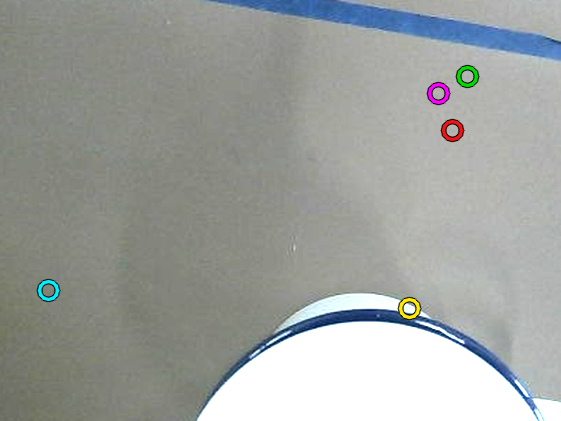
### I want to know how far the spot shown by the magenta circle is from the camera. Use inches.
About 11.2 inches.

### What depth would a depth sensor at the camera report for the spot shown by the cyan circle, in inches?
About 11.8 inches.

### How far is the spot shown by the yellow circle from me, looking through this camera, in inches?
About 10.9 inches.

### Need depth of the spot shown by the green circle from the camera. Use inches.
About 11.1 inches.

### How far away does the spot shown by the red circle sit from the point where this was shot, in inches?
About 11.2 inches.

